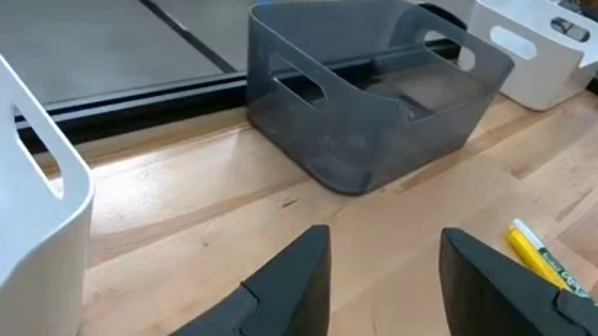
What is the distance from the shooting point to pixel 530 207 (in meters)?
0.361

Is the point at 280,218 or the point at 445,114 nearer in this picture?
the point at 280,218

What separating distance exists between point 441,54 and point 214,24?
8.135ft

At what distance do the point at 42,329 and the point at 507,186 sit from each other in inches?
13.13

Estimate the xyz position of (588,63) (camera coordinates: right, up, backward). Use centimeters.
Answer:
(33.3, 12.1, -50.8)

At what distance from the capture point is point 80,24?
2.429 metres

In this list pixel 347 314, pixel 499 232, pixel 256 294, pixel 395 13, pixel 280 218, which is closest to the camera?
pixel 256 294

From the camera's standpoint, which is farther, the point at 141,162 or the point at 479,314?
the point at 141,162

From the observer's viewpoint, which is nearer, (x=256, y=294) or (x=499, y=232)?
(x=256, y=294)

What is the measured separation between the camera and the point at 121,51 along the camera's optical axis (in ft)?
7.527

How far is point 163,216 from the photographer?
281mm

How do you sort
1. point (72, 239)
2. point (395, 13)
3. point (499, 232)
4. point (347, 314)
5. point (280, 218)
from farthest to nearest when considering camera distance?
1. point (395, 13)
2. point (499, 232)
3. point (280, 218)
4. point (347, 314)
5. point (72, 239)

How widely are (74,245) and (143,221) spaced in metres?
0.103

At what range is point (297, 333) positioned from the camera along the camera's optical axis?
6.8 centimetres

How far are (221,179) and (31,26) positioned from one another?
240.6 centimetres

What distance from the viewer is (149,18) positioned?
2.650 meters

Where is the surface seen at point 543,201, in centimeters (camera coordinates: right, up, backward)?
(20.3, -2.8, -37.0)

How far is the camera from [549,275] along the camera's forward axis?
0.288m

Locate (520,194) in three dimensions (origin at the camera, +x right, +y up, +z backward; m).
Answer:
(0.184, -0.022, -0.374)

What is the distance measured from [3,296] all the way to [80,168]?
0.160 feet

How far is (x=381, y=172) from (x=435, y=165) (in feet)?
0.267

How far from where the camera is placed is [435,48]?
1.527ft

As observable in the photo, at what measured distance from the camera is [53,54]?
2.141 metres
